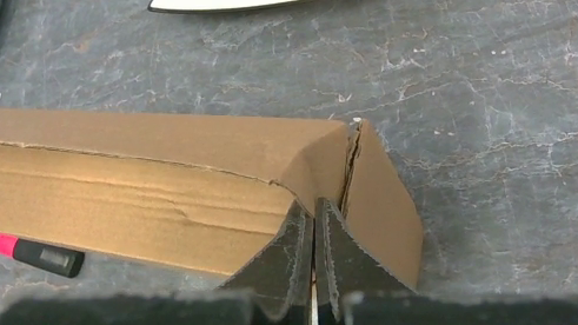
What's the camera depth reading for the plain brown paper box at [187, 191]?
The depth is 18.5 cm.
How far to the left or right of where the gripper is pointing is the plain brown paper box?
That's 5.2 cm to the left.
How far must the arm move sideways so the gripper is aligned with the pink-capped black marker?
About 22.9 cm to the left, I think.
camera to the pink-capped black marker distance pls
That's 40.9 cm.
